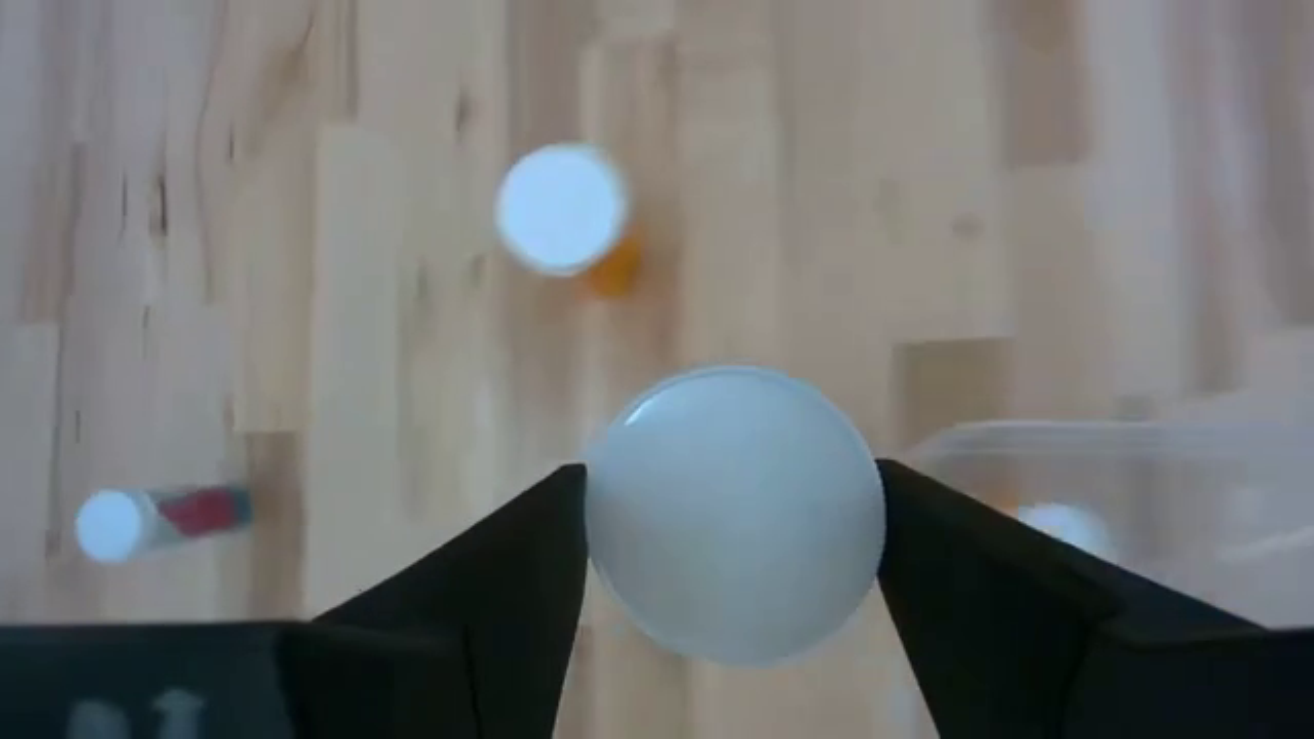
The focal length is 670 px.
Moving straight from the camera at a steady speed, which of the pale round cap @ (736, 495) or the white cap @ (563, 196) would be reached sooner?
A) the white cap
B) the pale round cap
B) the pale round cap
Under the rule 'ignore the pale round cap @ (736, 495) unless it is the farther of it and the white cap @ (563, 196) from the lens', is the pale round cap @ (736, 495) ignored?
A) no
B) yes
B) yes
